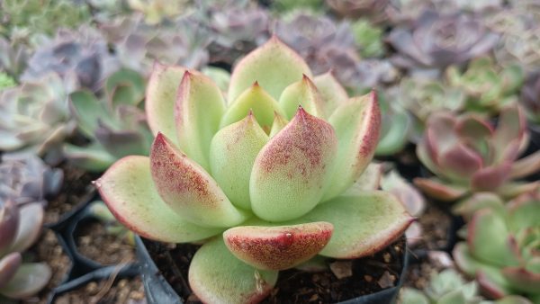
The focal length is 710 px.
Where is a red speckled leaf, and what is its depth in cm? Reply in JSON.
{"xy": [292, 169], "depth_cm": 22.0}
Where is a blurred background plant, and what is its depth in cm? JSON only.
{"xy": [110, 122], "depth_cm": 32.2}
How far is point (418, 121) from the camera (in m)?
0.376
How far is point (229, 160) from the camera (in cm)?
22.9
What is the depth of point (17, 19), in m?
0.426
